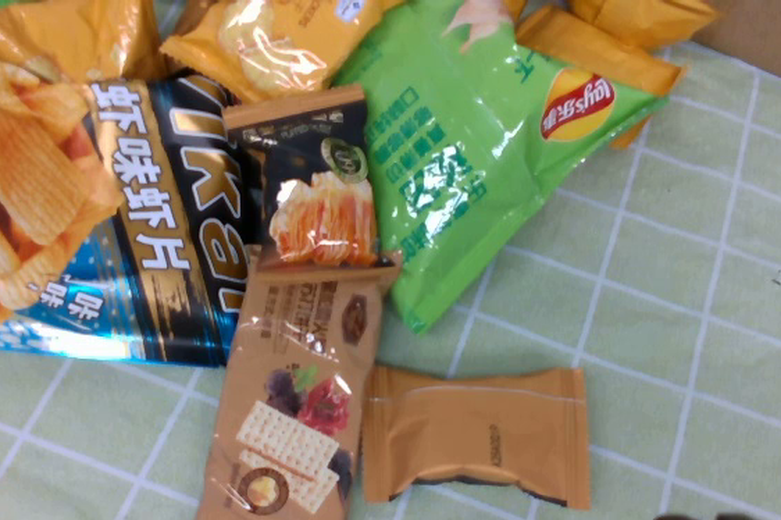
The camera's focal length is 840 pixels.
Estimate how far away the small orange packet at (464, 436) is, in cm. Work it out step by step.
Physical size: about 8.4 cm
Endpoints: (363, 435), (588, 438)
Size in the image = sqrt((588 - 363)^2 + (438 - 435)^2) = 225 px
Distance = focal length * physical size / size in the image = 840 * 8.4 / 225 = 31.4 cm
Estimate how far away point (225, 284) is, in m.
0.326
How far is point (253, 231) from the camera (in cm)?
34.7
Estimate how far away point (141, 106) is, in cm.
33.2
